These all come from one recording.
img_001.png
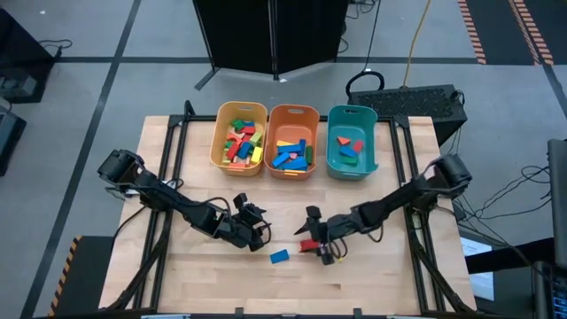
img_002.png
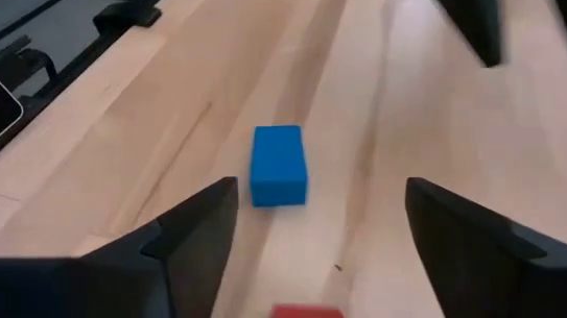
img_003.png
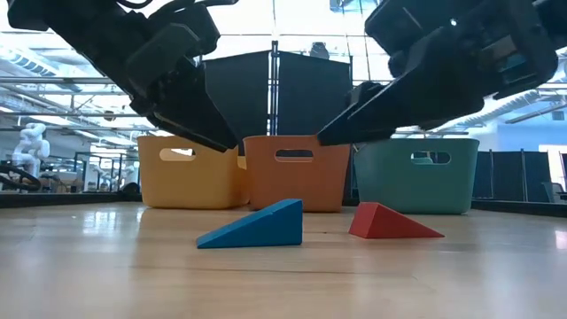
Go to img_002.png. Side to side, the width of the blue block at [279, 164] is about 2.9 centimetres.
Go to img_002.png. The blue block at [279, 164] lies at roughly 18.2 centimetres from the camera.
